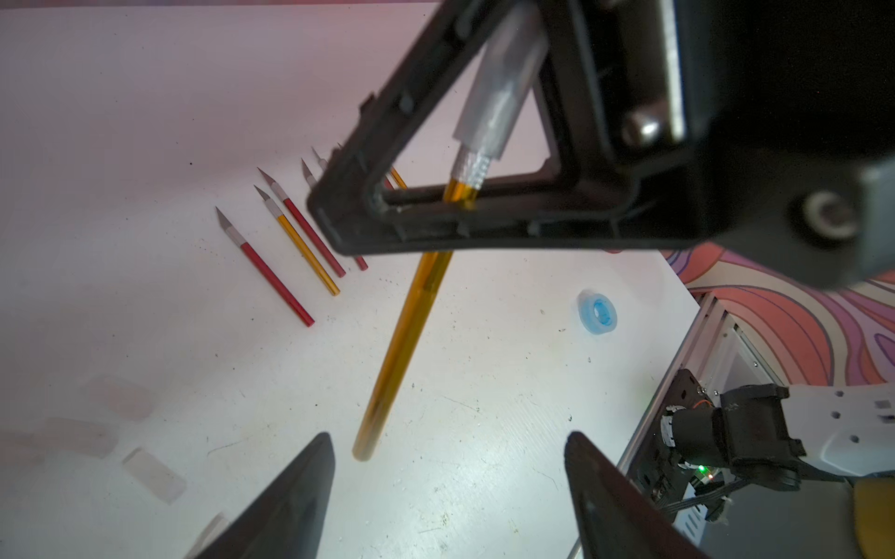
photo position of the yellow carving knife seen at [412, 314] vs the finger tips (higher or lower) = higher
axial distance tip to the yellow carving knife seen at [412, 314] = 1.9 cm
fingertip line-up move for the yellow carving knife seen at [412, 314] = left: 1.1 cm, up: 3.4 cm
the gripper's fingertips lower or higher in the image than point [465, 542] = higher
